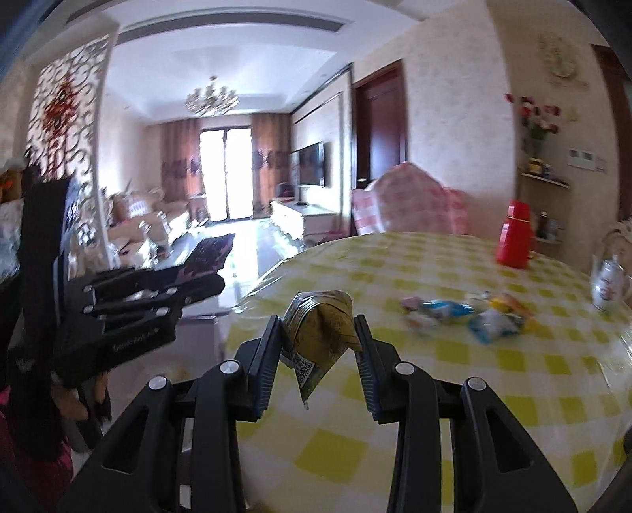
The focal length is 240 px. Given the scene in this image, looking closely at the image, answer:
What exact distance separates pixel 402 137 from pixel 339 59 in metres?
1.481

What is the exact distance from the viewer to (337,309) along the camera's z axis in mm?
109

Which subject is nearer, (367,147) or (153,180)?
(367,147)

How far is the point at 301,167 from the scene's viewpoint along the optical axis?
4.456m

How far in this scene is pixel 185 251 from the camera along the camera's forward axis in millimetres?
3418

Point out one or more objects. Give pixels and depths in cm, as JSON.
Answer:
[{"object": "crumpled gold foil snack packet", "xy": [322, 332], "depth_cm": 10.8}]

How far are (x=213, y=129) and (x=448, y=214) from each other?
5179mm

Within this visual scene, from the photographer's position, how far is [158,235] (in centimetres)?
283.3

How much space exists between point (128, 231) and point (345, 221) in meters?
2.717

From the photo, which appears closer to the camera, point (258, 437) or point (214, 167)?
point (258, 437)

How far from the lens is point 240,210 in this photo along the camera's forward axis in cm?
534.2

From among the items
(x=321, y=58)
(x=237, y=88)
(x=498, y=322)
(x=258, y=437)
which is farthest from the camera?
(x=237, y=88)

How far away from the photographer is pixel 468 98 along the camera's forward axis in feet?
3.659

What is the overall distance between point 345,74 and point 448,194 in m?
2.299

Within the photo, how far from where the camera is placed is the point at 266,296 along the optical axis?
519 mm

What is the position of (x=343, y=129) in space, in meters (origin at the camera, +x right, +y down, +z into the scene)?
(0.353, -1.728, 2.818)

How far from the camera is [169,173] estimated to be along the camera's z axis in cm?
448.3

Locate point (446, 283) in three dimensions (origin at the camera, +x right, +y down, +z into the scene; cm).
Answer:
(33.9, 5.5, 57.1)
